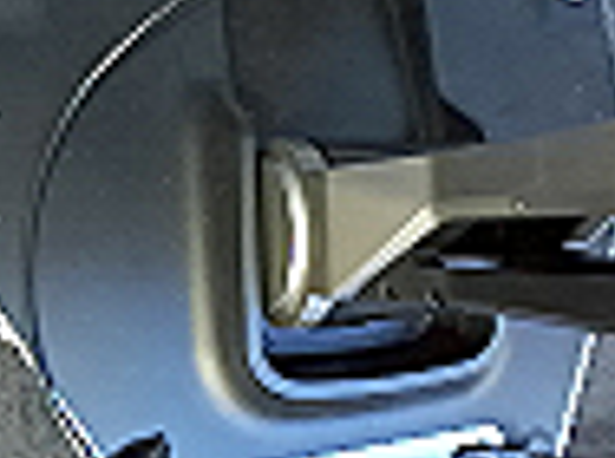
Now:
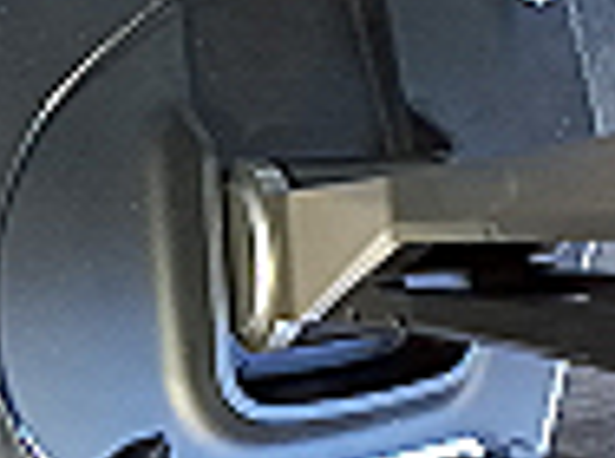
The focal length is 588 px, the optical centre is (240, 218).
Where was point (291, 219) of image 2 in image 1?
[329, 197]
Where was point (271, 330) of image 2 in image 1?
[304, 304]
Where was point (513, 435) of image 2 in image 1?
[534, 423]
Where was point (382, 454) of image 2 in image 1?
[403, 437]
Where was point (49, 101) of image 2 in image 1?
[89, 76]
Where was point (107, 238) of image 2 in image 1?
[143, 212]
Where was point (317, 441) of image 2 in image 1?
[340, 420]
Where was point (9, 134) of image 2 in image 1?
[50, 107]
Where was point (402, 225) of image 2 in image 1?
[445, 200]
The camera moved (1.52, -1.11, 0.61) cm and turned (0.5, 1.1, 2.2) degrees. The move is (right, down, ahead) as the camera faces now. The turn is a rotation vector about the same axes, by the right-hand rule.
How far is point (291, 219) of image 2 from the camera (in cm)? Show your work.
Match in image 1: (329, 197)
Lens distortion: small
Without the rotation = (329, 197) rotated by (-0.5, -1.1, -2.2) degrees = (317, 199)
Shift in x = 317 - 291 = 26 px
Pixels from centre = 317 - 240 = 77 px
Depth = (focal length * move right - pixels from centre * move ahead) / shift = (588 * 1.52 - 77 * 0.61) / 26 = (893.76 - 46.97) / 26 = 846.79 / 26 = 32.6 cm
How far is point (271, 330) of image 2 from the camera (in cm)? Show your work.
Match in image 1: (304, 304)
Lens distortion: small
Without the rotation = (304, 304) rotated by (-0.5, -1.1, -2.2) degrees = (296, 307)
Shift in x = 296 - 271 = 25 px
Pixels from centre = 296 - 240 = 56 px
Depth = (focal length * move right - pixels from centre * move ahead) / shift = (588 * 1.52 - 56 * 0.61) / 25 = (893.76 - 34.16) / 25 = 859.6 / 25 = 34.4 cm
